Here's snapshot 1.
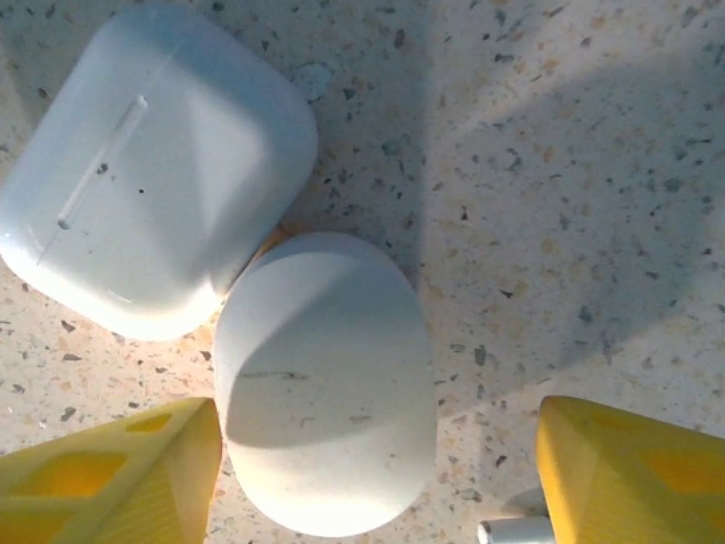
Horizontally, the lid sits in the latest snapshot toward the left.
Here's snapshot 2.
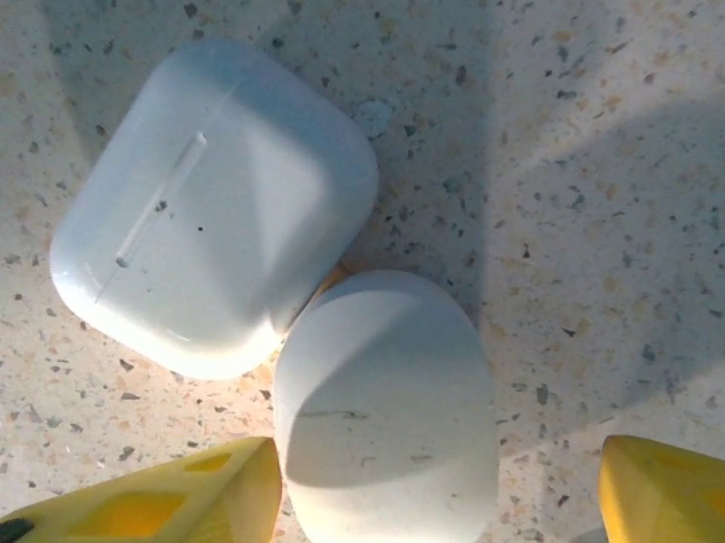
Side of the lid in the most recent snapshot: left.
